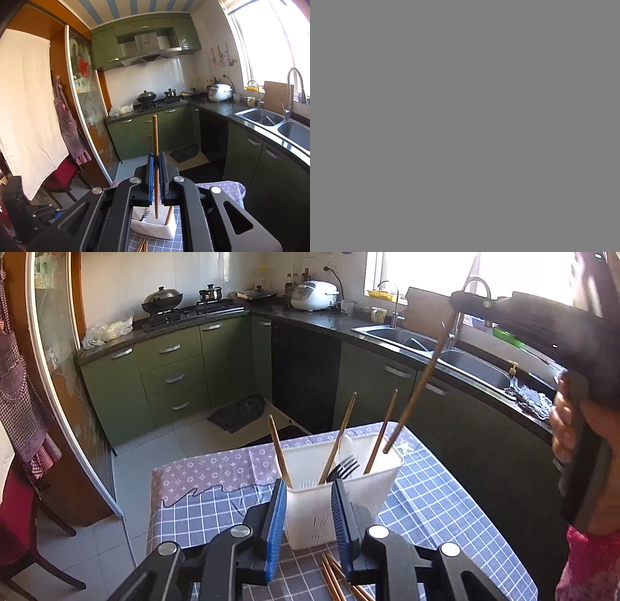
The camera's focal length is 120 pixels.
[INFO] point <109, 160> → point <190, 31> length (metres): 2.4
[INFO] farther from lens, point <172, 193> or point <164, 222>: point <164, 222>
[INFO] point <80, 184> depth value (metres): 1.5
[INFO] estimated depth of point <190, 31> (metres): 1.5
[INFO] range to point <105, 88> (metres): 1.9
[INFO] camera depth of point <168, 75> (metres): 2.1
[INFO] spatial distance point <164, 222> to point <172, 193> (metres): 0.2
